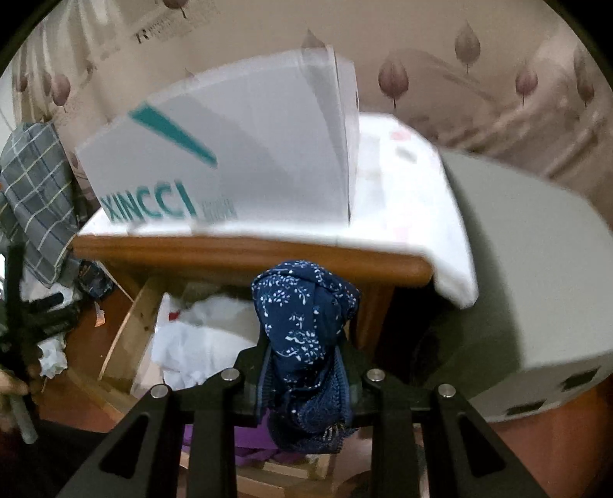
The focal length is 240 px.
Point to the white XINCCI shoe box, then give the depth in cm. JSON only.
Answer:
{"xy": [237, 169], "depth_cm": 14.7}

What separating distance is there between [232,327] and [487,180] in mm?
408

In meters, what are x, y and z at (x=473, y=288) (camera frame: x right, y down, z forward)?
(0.135, 0.029, 0.155)

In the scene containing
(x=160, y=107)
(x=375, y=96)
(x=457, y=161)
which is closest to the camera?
(x=160, y=107)

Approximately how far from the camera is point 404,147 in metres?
0.271

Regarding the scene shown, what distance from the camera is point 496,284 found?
15.6cm

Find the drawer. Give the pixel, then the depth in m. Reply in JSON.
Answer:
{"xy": [128, 334], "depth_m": 0.301}

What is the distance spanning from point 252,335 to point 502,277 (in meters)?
0.268

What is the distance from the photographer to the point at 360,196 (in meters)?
0.183

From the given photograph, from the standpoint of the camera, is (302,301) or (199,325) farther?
(199,325)

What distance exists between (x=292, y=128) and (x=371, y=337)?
0.253 m

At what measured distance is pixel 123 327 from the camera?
0.295 meters

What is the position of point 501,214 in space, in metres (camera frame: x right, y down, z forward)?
(0.227, -0.045, 0.206)

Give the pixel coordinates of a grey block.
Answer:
(530, 276)

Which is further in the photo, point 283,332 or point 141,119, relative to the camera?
point 141,119

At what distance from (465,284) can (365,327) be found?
140 millimetres

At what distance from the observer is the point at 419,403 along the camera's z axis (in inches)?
2.40

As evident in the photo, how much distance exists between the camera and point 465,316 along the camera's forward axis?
21.3 centimetres

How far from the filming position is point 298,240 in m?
0.157

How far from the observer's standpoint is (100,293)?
766 mm
